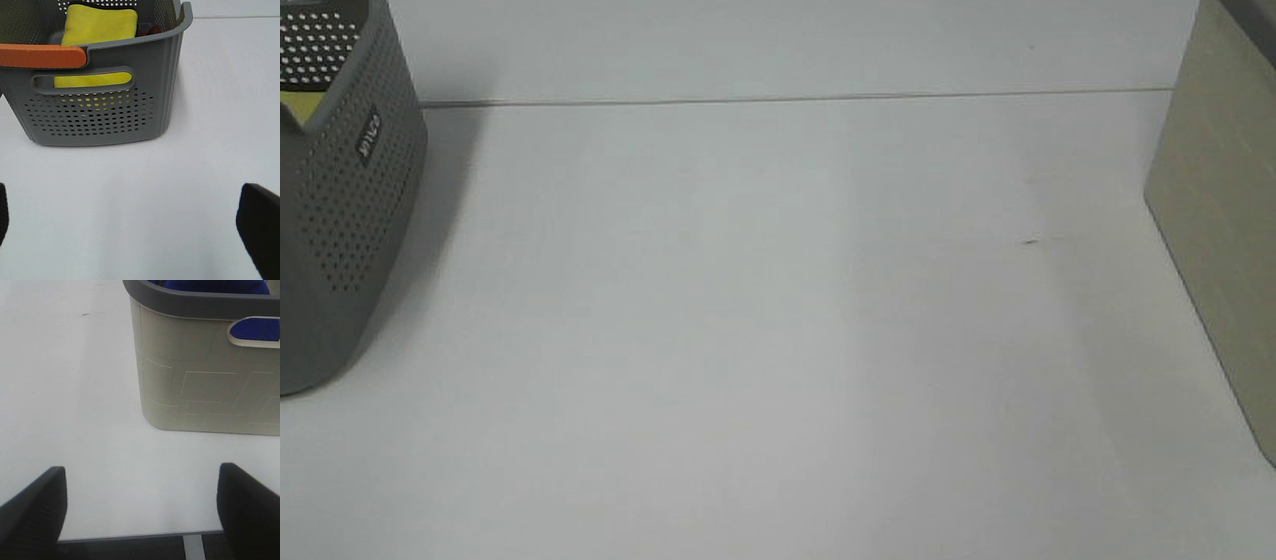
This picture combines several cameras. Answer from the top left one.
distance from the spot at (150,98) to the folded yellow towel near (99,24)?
24 cm

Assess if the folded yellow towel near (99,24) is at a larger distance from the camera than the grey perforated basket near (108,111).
Yes

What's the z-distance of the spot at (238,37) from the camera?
58 cm

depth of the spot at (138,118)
38 cm

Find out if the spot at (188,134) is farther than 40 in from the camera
No

